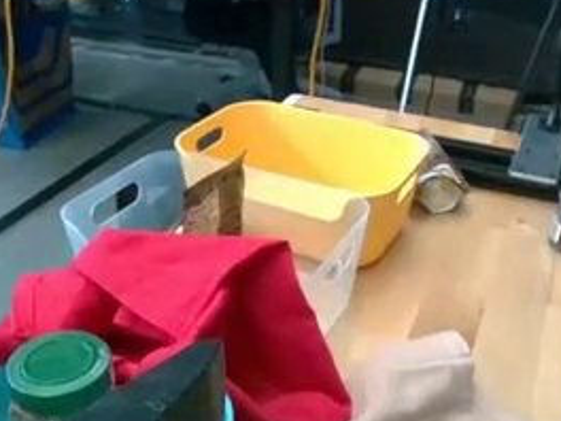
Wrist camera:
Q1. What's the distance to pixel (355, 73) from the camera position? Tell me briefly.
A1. Estimated at 11.9 ft.

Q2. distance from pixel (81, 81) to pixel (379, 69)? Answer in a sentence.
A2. It's about 5.3 ft.

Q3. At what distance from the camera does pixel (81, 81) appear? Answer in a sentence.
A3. It's roughly 12.7 ft from the lens.

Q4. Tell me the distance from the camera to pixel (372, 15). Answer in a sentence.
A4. I'd estimate 11.2 ft.

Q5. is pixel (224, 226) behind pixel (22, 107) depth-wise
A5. no

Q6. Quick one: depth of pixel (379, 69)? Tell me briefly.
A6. Estimated at 11.6 ft.

